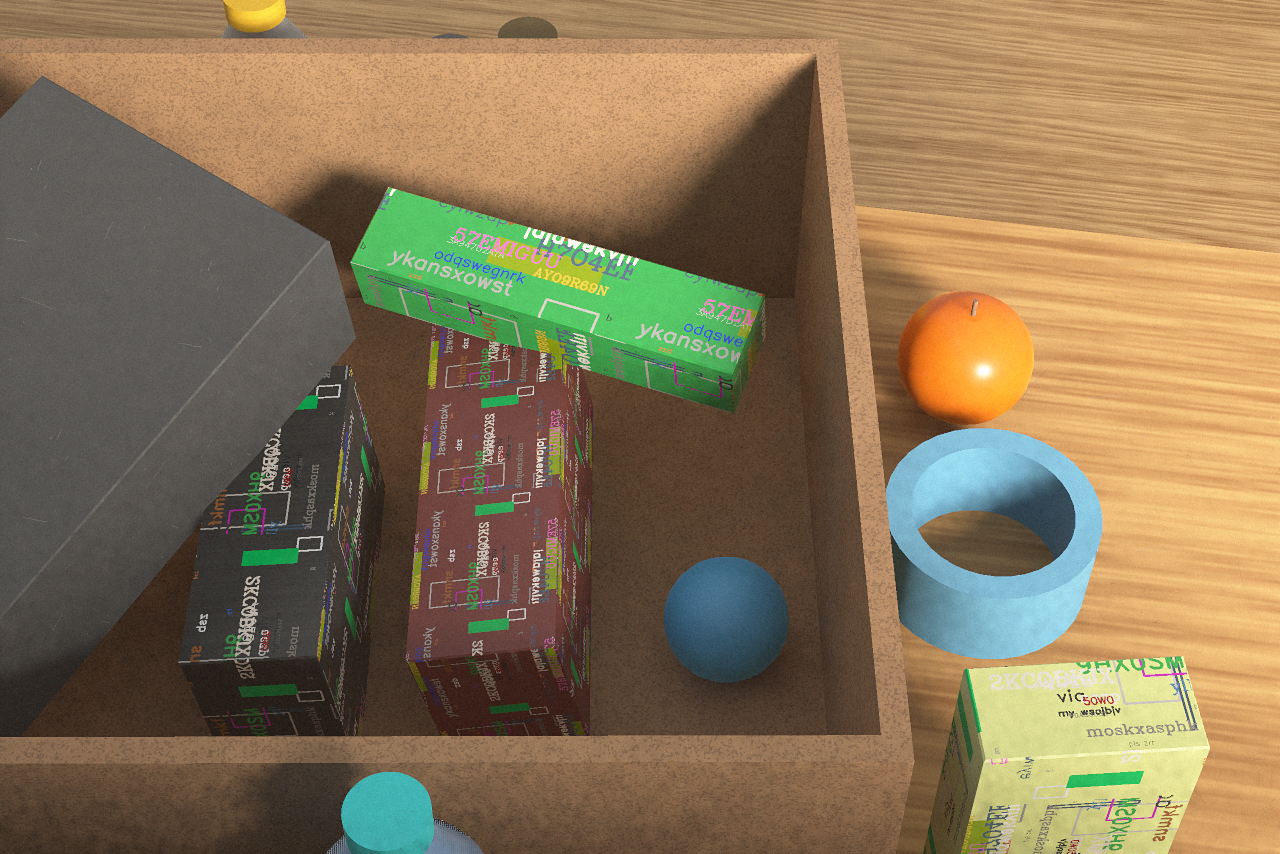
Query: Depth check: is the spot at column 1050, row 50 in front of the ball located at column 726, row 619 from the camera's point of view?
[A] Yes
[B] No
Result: B
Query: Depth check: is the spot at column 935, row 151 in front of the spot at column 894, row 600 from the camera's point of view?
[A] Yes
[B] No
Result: B
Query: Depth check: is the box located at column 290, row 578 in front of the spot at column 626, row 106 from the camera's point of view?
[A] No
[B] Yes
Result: B
